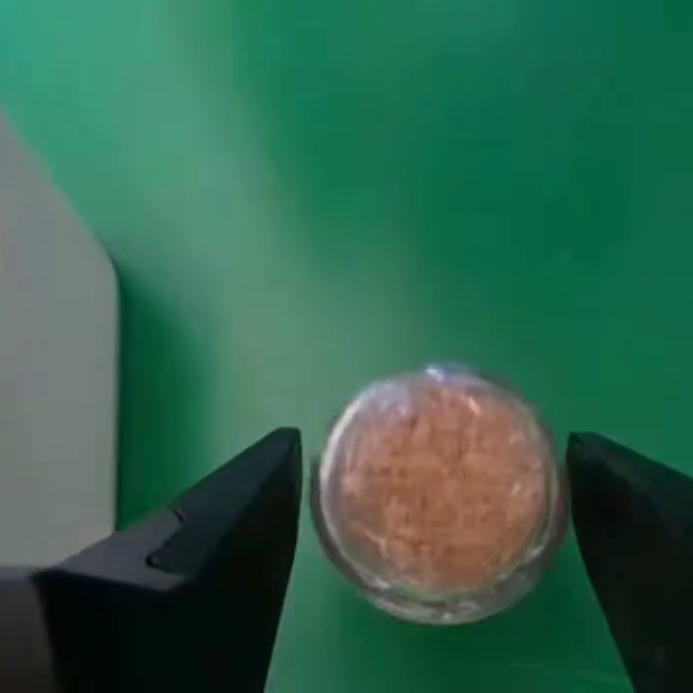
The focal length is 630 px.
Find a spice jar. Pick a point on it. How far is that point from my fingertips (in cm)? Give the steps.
Where the fingertips would meet: at (419, 462), depth: about 11.0 cm
Spice jar: at (439, 482), depth: about 8.7 cm
Ahead = object depth - fingertip depth = 8.7 - 11.0 = -2.3 cm
Right of the fingertips: about 0.1 cm
Down from the fingertips: about -0.1 cm
Total distance = sqrt(ahead^2 + right^2 + down^2) = sqrt((-2.3)^2 + 0.1^2 + (-0.1)^2) = 2.3 cm
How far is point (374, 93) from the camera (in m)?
0.18
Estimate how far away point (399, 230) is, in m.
0.17
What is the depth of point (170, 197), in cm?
17.8
